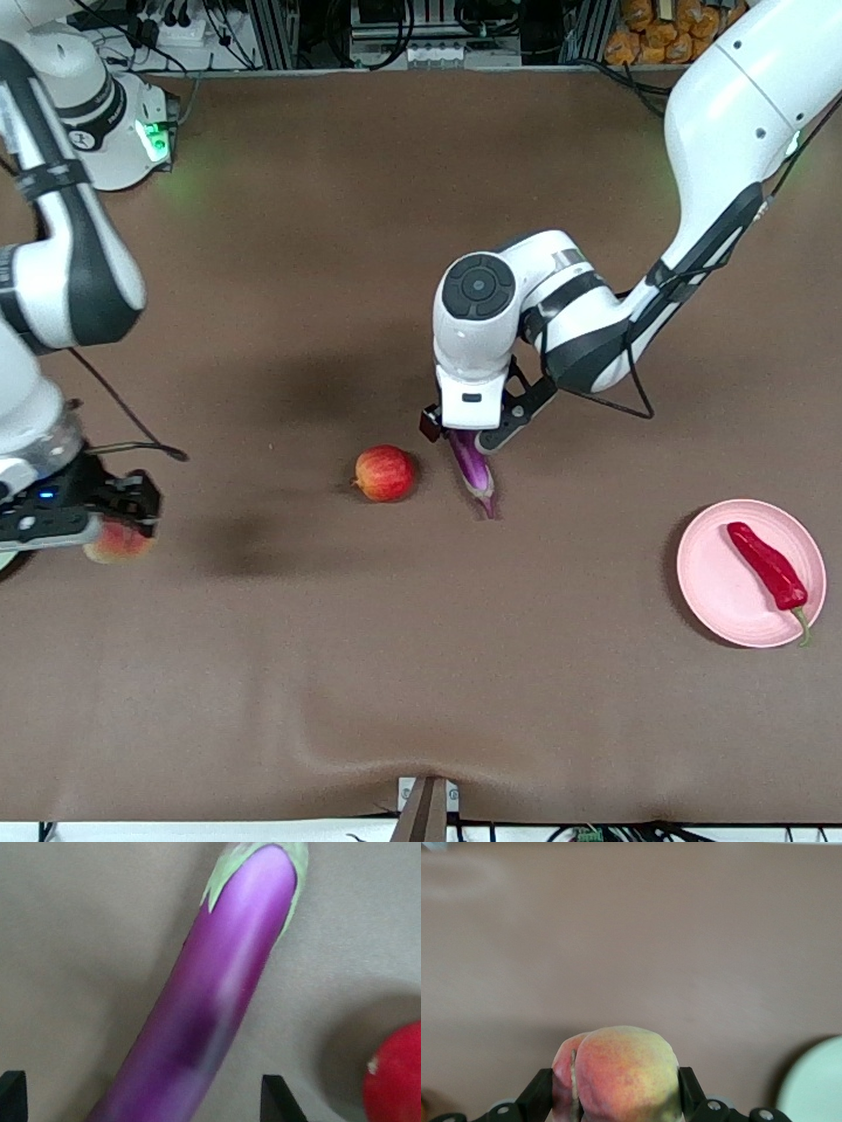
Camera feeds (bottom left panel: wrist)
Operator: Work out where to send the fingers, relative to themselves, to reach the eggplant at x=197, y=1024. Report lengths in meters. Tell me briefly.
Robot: Move the gripper 0.021 m right, 0.032 m up and 0.006 m back.
